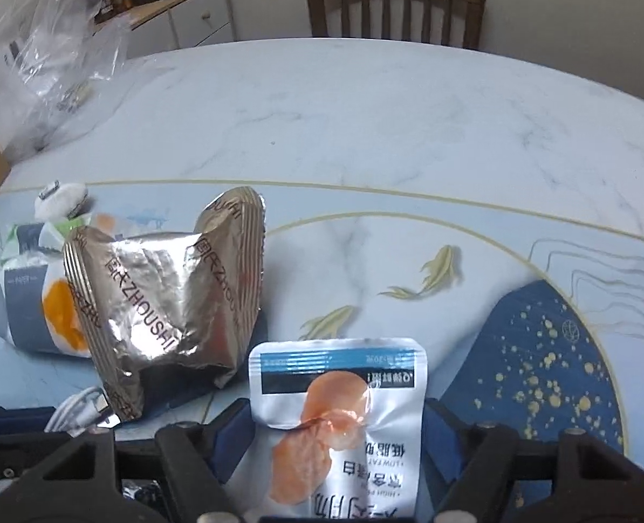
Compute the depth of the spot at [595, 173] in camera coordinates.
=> Close to 259 mm.
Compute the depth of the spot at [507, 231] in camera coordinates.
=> Close to 222 mm.
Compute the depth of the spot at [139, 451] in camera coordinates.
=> Close to 82 mm.
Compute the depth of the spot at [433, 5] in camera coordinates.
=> Close to 868 mm.
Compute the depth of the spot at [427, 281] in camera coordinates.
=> Close to 203 mm.
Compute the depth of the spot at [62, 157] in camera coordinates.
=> Close to 350 mm.
